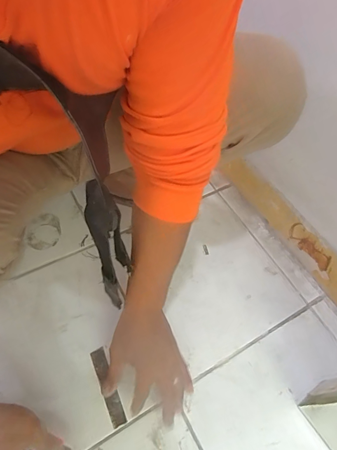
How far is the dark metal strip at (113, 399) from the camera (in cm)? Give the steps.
Opposite edges: (96, 350), (121, 426)
Real size ≈ 12.5 cm
Apparent size = √((121 − 96)² + (426 − 350)²) = 80 px
Focal length ≈ 320 px
Distance = focal length × real size ÷ apparent size = 320 × 12.5 ÷ 80 = 50.0 cm
